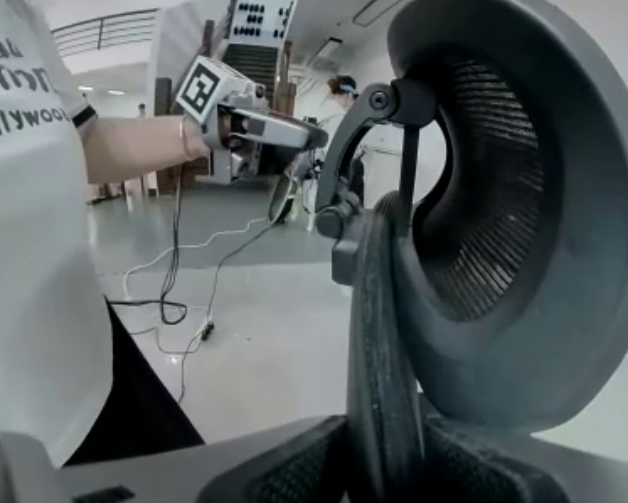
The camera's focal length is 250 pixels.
Is the spot at (x=319, y=317) set back farther from the camera than the spot at (x=339, y=392)? (Y/N) -> Y
hey which is further back, the spot at (x=219, y=174) or the spot at (x=243, y=379) -> The spot at (x=243, y=379)
What's the depth of the spot at (x=276, y=391) in this frame? Use feet. No need to be exact. -> ~4 feet
How far away from the viewer does the spot at (x=330, y=372) sit? Use feet. No need to be exact. -> ~4 feet
Measure the spot at (x=219, y=174) to the spot at (x=339, y=392), straight line. Use feet. No need to be exact. -> ~4 feet
the depth at the spot at (x=239, y=338)? Use feet. No need to be exact. -> ~5 feet
Give an estimate of the distance between the spot at (x=330, y=372) and the spot at (x=276, y=391). Use feet. No need to be exact. -> ~1 foot
